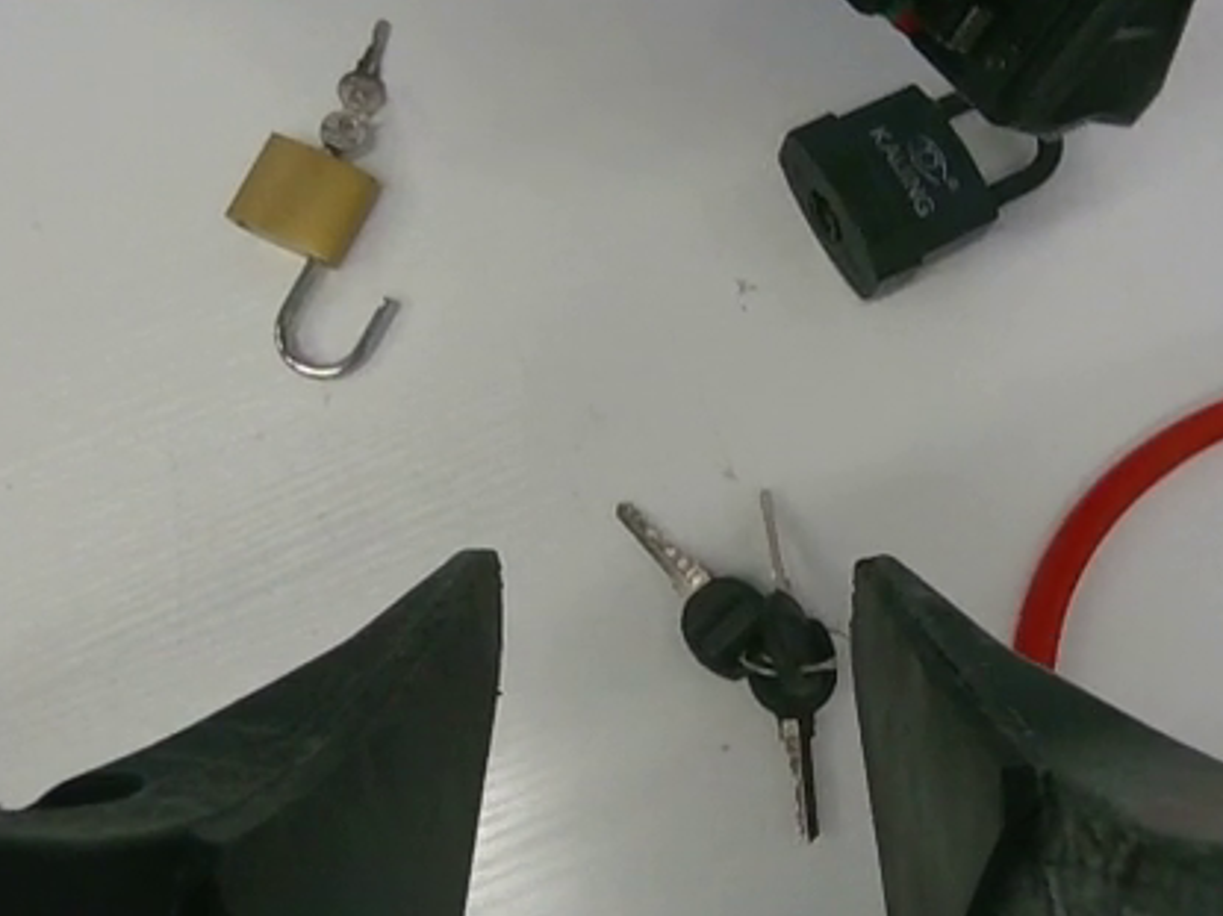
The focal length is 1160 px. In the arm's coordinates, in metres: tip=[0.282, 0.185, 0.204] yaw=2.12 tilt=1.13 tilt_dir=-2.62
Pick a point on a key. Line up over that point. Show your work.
Key: pixel (720, 617)
Where the gripper would land: (644, 674)
Offset right in the picture: about 0.022 m
Offset up in the picture: about 0.016 m
Picture right, in the arm's axes = (cos(yaw), sin(yaw)) = (cos(2.12), sin(2.12)) = (-0.522, 0.853)
Picture up, in the arm's axes = (-sin(yaw), cos(yaw)) = (-0.853, -0.522)
Move = offset right * picture right + offset up * picture up = 0.022 * (-0.522, 0.853) + 0.016 * (-0.853, -0.522) = (-0.025, 0.010) m
New position = tip + move = (0.282, 0.185) + (-0.025, 0.010) = (0.257, 0.195) m
Distance to move = sqrt((-0.025)^2 + 0.010^2) = 0.027 m
Lined up before the move (within 0.02 m)? 0.027 >= 0.02, so no
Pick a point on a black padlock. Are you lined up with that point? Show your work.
Black padlock: pixel (885, 178)
Where the gripper would land: (644, 674)
Offset right in the picture: about 0.071 m
Offset up in the picture: about 0.147 m
Picture right, in the arm's axes = (cos(yaw), sin(yaw)) = (cos(2.12), sin(2.12)) = (-0.522, 0.853)
Picture up, in the arm's axes = (-sin(yaw), cos(yaw)) = (-0.853, -0.522)
Move = offset right * picture right + offset up * picture up = 0.071 * (-0.522, 0.853) + 0.147 * (-0.853, -0.522) = (-0.162, -0.016) m
New position = tip + move = (0.282, 0.185) + (-0.162, -0.016) = (0.120, 0.169) m
Distance to move = sqrt((-0.162)^2 + (-0.016)^2) = 0.163 m
Lined up (within 0.02 m)? 0.163 >= 0.02, so no
